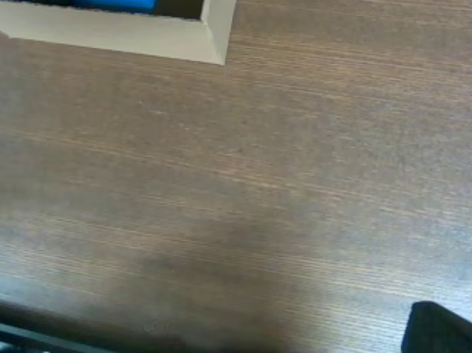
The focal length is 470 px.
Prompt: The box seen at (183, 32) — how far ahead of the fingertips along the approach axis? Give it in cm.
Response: Roughly 23.5 centimeters

